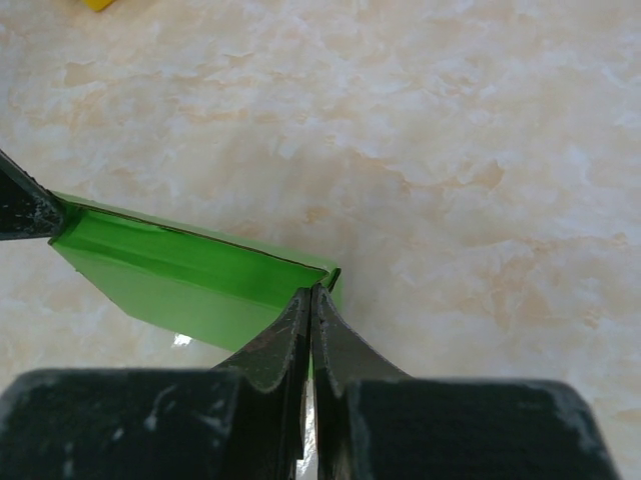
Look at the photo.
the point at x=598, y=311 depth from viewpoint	8.2 inches
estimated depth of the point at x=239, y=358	3.3 inches
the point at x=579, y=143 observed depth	9.5 inches
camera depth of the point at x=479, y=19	11.3 inches
